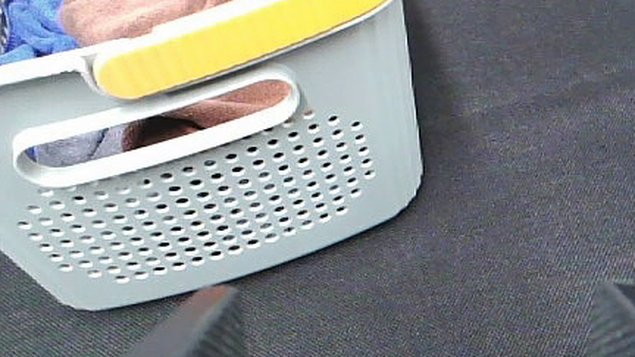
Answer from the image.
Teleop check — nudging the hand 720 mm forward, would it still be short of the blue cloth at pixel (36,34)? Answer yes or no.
no

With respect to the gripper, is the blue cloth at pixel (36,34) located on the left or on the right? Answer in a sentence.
The side of the gripper that the blue cloth at pixel (36,34) is on is the left.

